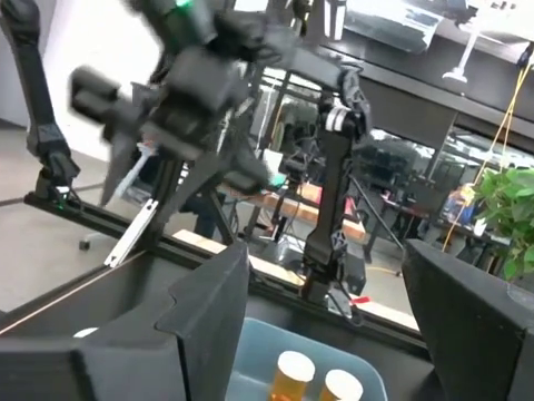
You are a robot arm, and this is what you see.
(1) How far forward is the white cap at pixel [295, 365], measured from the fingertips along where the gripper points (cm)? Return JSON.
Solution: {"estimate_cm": 23.7}
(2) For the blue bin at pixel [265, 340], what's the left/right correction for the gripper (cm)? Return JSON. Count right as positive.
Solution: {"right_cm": -5.7}
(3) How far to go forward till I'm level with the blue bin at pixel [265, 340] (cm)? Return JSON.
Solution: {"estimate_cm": 28.1}
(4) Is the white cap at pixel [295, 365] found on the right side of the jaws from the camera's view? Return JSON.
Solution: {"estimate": false}
